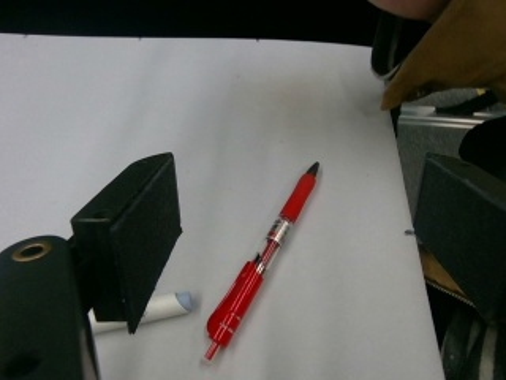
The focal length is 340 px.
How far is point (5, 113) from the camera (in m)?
0.295
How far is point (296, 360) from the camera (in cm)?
18.3
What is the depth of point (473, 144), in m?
0.279
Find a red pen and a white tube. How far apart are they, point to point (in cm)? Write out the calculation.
Red pen: pixel (226, 317), depth ≈ 18.9 cm
White tube: pixel (169, 304), depth ≈ 19.0 cm
Offset in the image plane ≈ 3.3 cm
Depth offset = 19.0 − 18.9 = 0.1 cm
Distance = √(offset in the image plane² + depth offset²) = √(3.3² + 0.1²) = 3.3 cm
